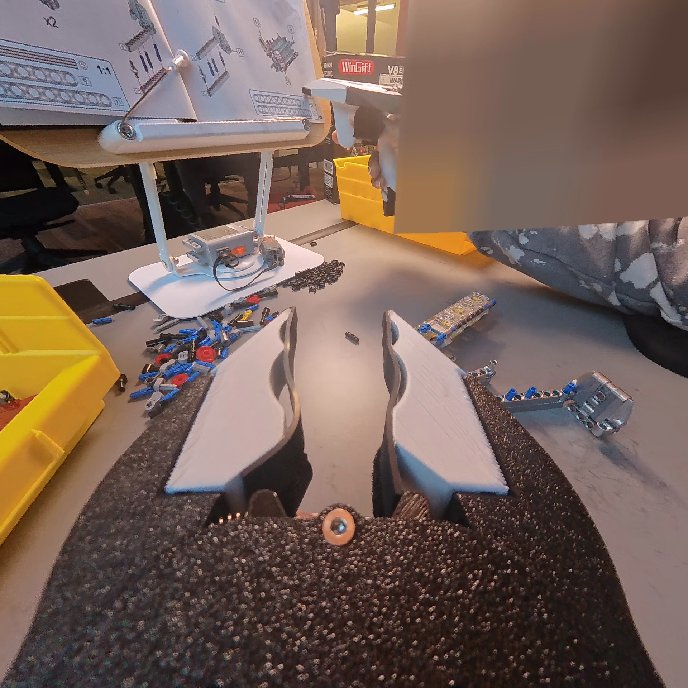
<question>Between the surface at (147, 675) and the surface at (280, 298), what's closest to the camera?
a) the surface at (280, 298) b) the surface at (147, 675)</question>
<answer>b</answer>
<question>Between the surface at (643, 245) and the surface at (511, 424), which is nearer the lens?
a) the surface at (643, 245) b) the surface at (511, 424)</question>
<answer>b</answer>
<question>The surface at (348, 19) from the surface at (280, 298), distance?
a) 480.7 cm b) 986.4 cm</question>
<answer>a</answer>
<question>closer to camera: the surface at (348, 19) or the surface at (41, 249)?
a) the surface at (41, 249) b) the surface at (348, 19)</question>
<answer>a</answer>
<question>If I'm looking through this camera, how far away is the surface at (255, 323)?
a) 67.5 cm b) 31.1 cm</question>
<answer>b</answer>
